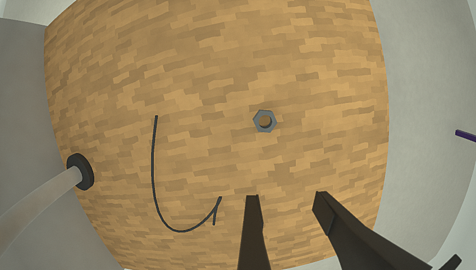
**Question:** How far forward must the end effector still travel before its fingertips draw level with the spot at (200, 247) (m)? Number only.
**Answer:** 0.198

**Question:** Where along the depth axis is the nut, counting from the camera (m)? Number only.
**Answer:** 0.275

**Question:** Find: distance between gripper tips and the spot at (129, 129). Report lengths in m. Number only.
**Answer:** 0.302

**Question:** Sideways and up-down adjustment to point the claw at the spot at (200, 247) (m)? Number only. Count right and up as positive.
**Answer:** (-0.113, -0.273)

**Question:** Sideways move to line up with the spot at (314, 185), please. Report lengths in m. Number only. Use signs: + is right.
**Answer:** 0.115

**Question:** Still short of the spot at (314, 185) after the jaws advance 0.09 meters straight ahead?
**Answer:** yep

